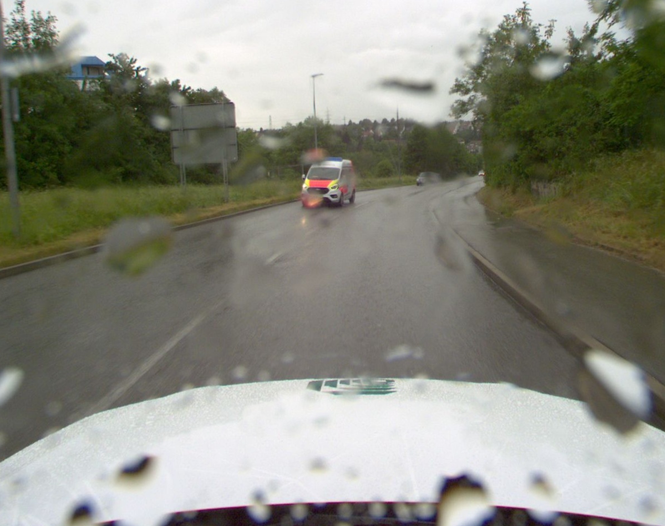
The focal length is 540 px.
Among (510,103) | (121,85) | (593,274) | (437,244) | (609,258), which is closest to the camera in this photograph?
(593,274)

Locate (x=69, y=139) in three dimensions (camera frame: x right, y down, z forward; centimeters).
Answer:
(-1635, -765, 3295)

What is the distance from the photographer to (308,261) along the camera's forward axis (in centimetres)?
983

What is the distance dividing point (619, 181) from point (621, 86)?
13.8 feet

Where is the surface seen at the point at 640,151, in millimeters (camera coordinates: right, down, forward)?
(7857, -2814, 13245)

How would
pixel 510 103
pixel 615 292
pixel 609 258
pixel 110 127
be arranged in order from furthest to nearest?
pixel 110 127 → pixel 510 103 → pixel 609 258 → pixel 615 292

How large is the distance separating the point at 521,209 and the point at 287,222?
7726 mm

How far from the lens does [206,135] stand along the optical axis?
2275cm

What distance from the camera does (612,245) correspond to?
9.54m

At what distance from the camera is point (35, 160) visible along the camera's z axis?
97.9ft

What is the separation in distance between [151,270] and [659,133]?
1526 cm

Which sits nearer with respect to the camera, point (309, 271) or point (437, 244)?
point (309, 271)

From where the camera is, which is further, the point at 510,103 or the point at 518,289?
the point at 510,103

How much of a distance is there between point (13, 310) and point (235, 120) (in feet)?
56.4

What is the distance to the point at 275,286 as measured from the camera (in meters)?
7.70

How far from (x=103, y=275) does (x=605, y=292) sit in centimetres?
707

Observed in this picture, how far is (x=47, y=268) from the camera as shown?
9125mm

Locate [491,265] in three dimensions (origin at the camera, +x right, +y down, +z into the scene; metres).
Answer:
(2.49, 0.00, 8.48)

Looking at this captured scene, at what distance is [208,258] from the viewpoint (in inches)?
401

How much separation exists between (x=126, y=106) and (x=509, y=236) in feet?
121

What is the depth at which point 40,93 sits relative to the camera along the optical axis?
28.8 m

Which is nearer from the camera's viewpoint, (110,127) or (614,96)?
(614,96)

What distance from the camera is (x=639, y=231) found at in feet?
30.8
